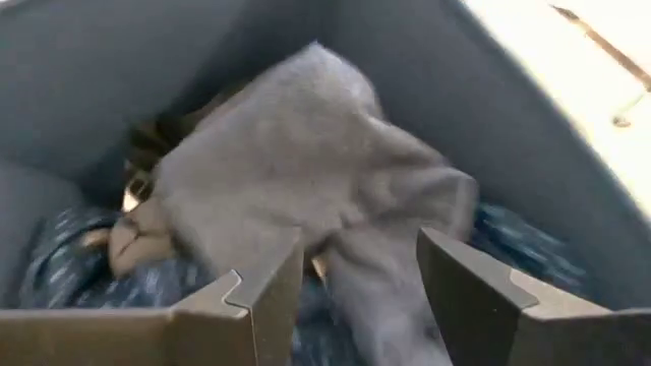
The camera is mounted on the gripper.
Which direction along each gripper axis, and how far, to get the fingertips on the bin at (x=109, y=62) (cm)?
Go 14.6 centimetres to the left, 5.6 centimetres up and 11.6 centimetres forward.
